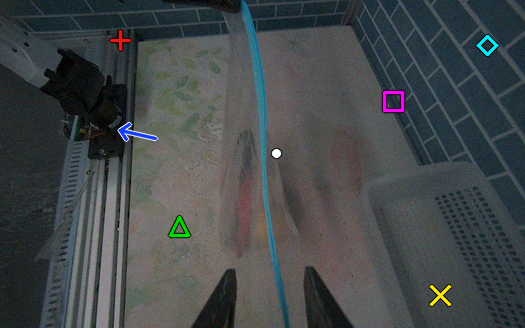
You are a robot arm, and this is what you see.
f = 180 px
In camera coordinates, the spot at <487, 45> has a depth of 13.8 in.
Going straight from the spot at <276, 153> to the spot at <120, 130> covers 15.1 in.
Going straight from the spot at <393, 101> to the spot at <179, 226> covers 26.7 in.
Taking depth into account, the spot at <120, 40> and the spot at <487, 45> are 34.9 in apart.
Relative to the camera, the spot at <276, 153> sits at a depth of 18.4 in.
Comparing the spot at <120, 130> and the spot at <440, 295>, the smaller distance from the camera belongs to the spot at <440, 295>.
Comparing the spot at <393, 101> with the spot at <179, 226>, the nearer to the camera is the spot at <179, 226>.
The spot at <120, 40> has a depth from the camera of 21.7 in.
